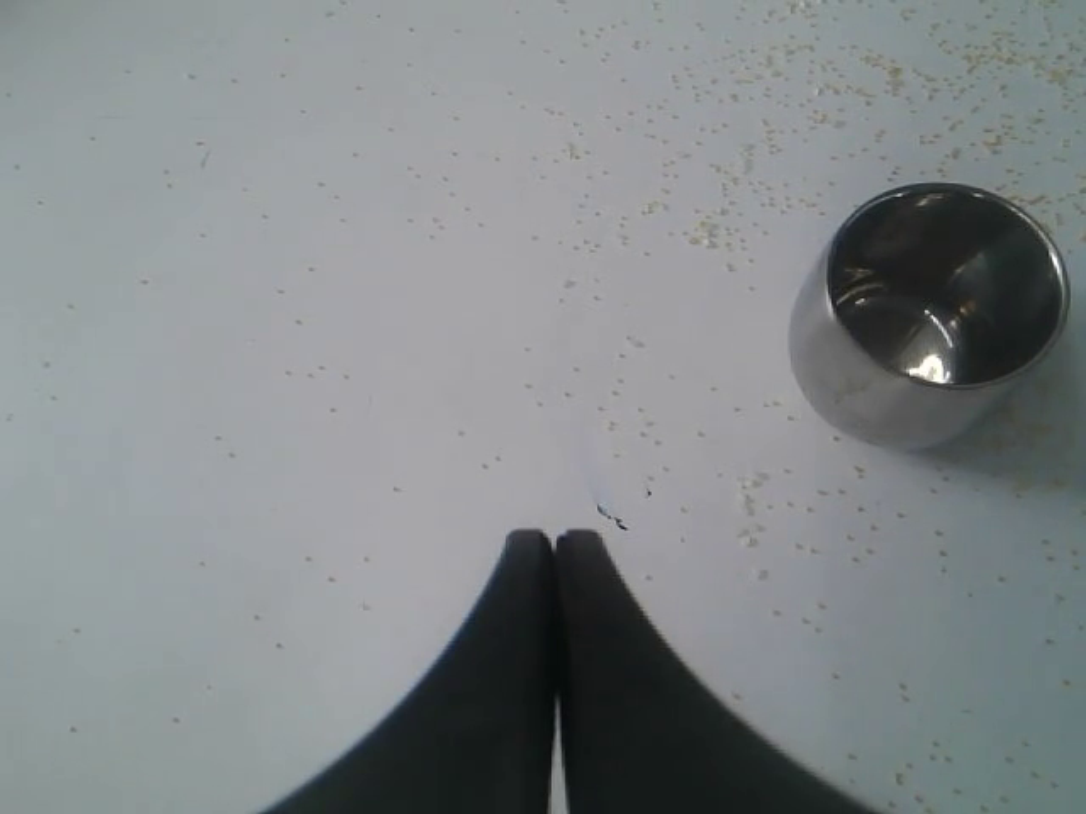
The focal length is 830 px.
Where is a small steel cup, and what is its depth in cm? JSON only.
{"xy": [937, 295], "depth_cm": 30.1}
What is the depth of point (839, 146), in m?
0.353
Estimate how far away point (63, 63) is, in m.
0.429
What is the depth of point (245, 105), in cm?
40.3
